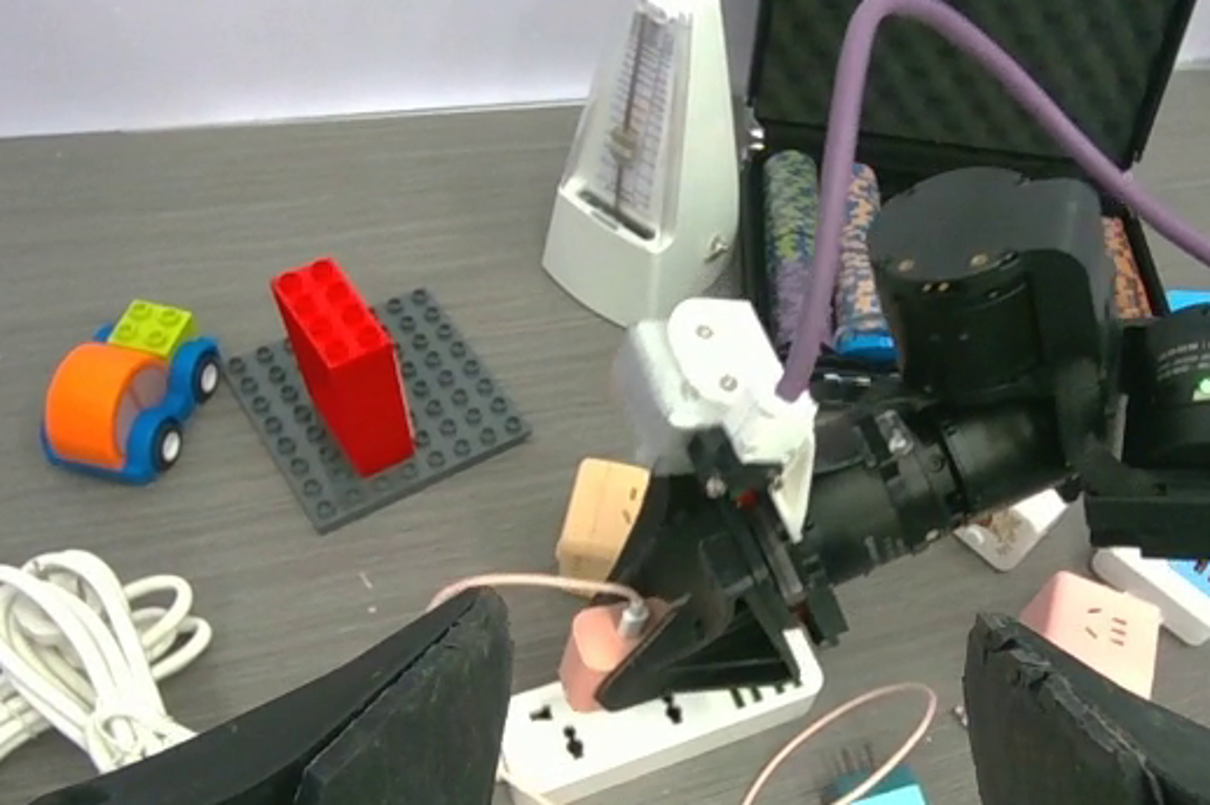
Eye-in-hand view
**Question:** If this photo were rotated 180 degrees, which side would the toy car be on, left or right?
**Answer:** Right.

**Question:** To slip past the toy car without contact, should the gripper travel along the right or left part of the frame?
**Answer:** Right.

